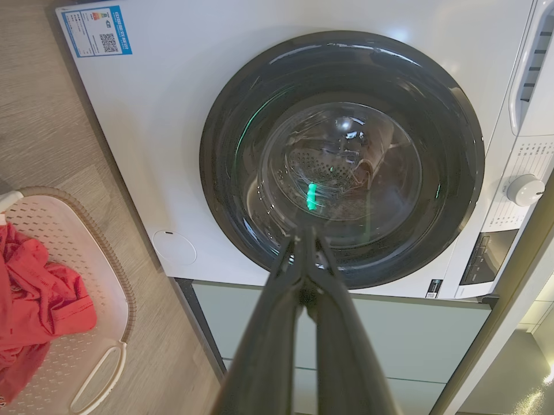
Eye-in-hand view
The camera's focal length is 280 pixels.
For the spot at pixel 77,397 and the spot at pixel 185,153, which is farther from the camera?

Of the spot at pixel 77,397 and the spot at pixel 185,153, the one farther from the camera is the spot at pixel 185,153.

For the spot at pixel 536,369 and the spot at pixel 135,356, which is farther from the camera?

Of the spot at pixel 536,369 and the spot at pixel 135,356, the one farther from the camera is the spot at pixel 536,369.

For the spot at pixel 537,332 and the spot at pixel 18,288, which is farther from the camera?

Of the spot at pixel 537,332 and the spot at pixel 18,288, the one farther from the camera is the spot at pixel 537,332.

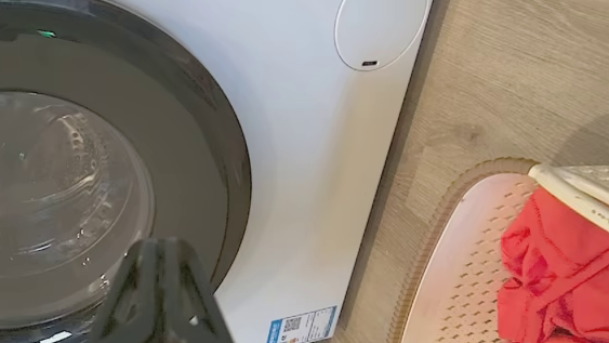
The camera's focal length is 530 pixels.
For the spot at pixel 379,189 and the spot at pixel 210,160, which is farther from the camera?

Of the spot at pixel 379,189 and the spot at pixel 210,160, the one farther from the camera is the spot at pixel 379,189.

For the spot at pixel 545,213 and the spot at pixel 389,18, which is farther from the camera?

Of the spot at pixel 545,213 and the spot at pixel 389,18, the one farther from the camera is the spot at pixel 389,18.

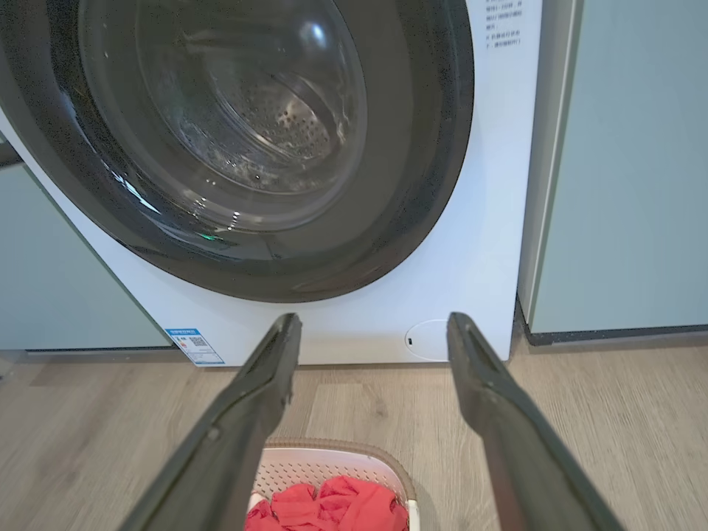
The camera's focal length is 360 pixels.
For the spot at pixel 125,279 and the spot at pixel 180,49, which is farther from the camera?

Of the spot at pixel 125,279 and the spot at pixel 180,49, the one farther from the camera is the spot at pixel 125,279.

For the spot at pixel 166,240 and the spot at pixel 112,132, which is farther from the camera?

Of the spot at pixel 166,240 and the spot at pixel 112,132, the one farther from the camera is the spot at pixel 166,240.

